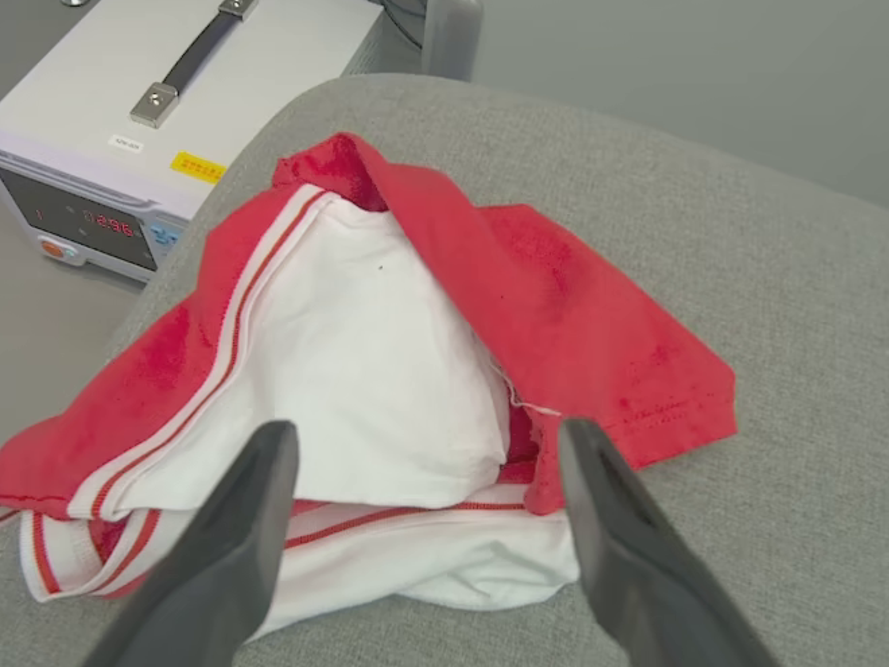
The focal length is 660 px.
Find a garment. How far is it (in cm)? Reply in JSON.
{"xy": [407, 320], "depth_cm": 22.4}
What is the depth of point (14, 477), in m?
0.21
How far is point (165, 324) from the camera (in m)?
0.26
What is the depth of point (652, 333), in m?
0.25
